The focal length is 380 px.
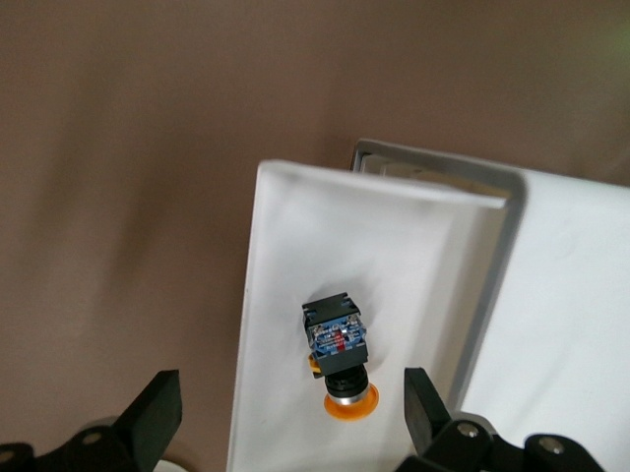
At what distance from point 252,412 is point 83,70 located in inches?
14.16

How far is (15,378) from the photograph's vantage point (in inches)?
18.22

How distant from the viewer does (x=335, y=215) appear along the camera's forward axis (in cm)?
23.7

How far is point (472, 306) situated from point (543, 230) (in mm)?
58

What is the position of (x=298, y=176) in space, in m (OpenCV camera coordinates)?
(-0.011, -0.035, 0.219)

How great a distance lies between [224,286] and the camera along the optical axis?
479 millimetres

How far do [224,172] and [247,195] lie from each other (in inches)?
1.43

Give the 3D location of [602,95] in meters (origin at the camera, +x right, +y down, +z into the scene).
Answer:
(0.377, -0.187, 0.498)

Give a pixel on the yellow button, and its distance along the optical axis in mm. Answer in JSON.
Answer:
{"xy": [340, 359], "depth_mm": 243}

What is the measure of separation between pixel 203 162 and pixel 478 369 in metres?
0.34

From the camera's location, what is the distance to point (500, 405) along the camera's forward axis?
23.0 centimetres

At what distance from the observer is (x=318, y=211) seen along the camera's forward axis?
233 mm

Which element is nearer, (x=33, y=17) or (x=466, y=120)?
(x=33, y=17)

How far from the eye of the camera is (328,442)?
0.31 meters

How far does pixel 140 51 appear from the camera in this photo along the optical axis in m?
0.38

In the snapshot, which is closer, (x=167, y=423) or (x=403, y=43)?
(x=167, y=423)

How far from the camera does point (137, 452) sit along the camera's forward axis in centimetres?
11.5

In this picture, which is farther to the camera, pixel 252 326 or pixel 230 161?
pixel 230 161
